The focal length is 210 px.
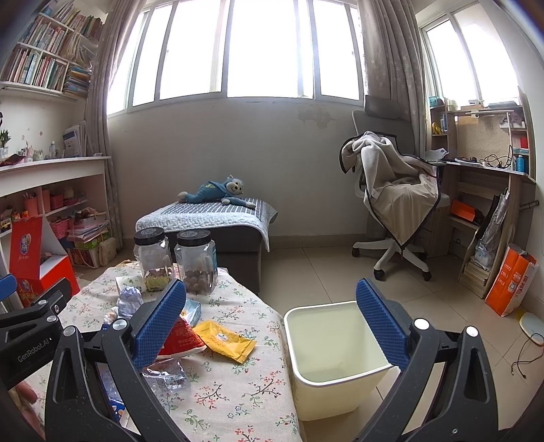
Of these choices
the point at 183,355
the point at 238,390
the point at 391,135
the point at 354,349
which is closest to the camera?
the point at 238,390

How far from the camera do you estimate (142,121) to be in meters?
1.176

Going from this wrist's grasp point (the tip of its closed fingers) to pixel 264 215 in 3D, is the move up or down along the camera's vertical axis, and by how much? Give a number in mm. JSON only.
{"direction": "up", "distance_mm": 72}

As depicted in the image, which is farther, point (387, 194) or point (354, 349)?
point (387, 194)

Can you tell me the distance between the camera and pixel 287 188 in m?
1.410

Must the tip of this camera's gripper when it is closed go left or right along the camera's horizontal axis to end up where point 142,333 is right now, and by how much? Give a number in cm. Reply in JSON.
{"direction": "left", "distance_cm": 5.4}

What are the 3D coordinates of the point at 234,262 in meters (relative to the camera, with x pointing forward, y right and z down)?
(0.844, -0.157, 0.163)

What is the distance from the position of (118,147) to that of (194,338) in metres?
1.562

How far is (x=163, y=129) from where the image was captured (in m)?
1.215

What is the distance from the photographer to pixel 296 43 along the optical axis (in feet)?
3.793

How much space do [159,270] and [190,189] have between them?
0.948 meters

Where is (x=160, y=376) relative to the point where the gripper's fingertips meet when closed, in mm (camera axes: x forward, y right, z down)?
(95, -174, 202)

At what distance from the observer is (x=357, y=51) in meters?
1.167

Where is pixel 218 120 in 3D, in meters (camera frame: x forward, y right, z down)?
(1.245, -0.359, -0.677)

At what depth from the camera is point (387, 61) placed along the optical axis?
41.50 inches

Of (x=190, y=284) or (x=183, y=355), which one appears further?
(x=190, y=284)

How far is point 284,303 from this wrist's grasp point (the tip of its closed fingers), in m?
0.834

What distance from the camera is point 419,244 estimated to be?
1.288m

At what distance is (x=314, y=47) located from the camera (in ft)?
3.735

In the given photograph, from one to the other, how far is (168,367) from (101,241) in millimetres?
1320

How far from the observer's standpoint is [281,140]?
1.320m

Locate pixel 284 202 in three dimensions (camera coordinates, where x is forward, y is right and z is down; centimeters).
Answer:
(143.4, 8.5, -14.0)

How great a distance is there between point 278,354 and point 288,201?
116.9 centimetres

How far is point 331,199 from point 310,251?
0.400m

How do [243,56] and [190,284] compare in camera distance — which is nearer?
[190,284]

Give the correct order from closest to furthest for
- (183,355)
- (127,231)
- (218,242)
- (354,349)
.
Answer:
(183,355) → (354,349) → (218,242) → (127,231)

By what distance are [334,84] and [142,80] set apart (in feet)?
4.820
